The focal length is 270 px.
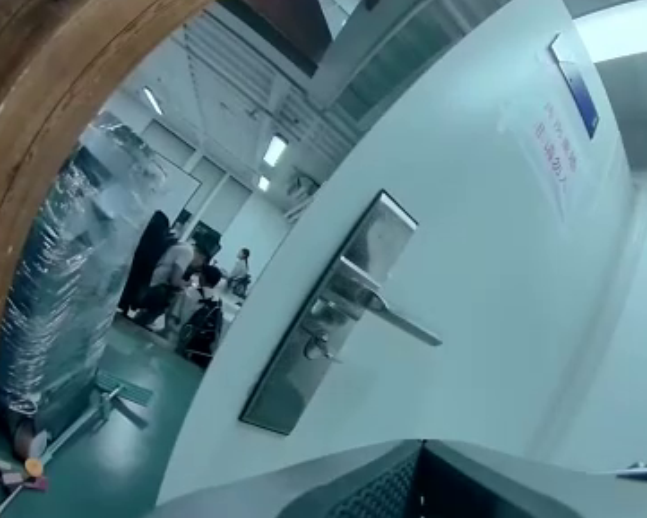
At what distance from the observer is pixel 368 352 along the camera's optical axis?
1.159 ft

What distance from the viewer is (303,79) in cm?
226.5

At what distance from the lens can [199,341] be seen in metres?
2.416

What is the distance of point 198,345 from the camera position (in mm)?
2410

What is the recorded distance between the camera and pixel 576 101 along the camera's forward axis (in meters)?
0.459

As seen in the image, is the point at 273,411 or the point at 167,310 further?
the point at 167,310

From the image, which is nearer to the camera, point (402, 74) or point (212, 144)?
point (402, 74)

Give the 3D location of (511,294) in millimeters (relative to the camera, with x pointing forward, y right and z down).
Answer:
(427, 354, 61)

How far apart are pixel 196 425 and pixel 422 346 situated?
0.327m

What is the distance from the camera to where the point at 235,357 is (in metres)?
0.311

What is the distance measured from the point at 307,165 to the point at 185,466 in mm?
4221

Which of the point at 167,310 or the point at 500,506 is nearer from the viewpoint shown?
the point at 500,506

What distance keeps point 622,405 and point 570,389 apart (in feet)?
0.561

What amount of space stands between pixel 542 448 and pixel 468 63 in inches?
39.58

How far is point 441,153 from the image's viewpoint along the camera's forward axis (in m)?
0.365

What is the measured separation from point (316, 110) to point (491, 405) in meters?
2.819

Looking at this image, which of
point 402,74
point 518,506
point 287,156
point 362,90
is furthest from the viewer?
point 287,156

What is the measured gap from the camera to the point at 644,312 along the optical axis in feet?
1.427

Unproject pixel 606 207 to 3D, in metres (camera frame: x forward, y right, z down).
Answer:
(0.539, 0.835, -0.209)

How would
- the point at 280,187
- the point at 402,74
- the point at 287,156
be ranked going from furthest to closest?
1. the point at 280,187
2. the point at 287,156
3. the point at 402,74

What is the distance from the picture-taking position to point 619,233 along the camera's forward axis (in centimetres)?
58.4

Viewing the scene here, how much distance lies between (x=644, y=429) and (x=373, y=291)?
85.0 cm

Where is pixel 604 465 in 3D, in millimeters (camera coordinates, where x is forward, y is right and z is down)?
(326, 715, 552)
